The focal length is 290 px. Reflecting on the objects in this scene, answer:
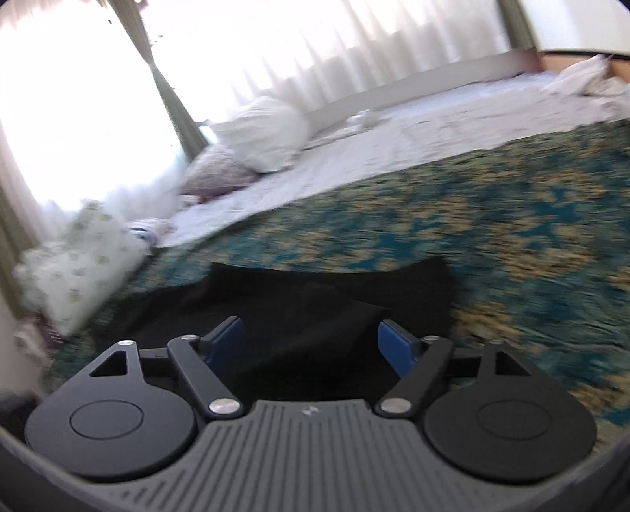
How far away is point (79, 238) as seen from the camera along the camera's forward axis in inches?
31.42

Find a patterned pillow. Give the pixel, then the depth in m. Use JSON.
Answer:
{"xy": [79, 259], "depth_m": 0.750}

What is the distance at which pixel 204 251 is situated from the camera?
70.5cm

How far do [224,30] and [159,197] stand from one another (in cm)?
118.4

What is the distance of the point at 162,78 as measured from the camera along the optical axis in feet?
5.276

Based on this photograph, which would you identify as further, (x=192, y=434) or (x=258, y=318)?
(x=258, y=318)

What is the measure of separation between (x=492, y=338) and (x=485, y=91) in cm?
126.7

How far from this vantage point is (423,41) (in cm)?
122.5

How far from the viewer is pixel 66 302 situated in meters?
0.643

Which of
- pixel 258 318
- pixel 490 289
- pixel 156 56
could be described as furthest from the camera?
pixel 156 56

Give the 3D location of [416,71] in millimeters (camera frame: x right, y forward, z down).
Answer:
(570, 1332, -996)

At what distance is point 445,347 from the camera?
8.4 cm

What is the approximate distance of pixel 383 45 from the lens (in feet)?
4.263

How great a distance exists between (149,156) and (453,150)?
1864 millimetres

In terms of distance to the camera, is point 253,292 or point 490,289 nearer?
point 490,289

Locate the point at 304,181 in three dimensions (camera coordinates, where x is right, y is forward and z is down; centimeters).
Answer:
(-2.4, 86.0, -20.7)

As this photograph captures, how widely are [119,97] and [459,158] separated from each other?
2.124 m

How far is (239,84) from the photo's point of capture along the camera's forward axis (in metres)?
1.647

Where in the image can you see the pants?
(315, 307)
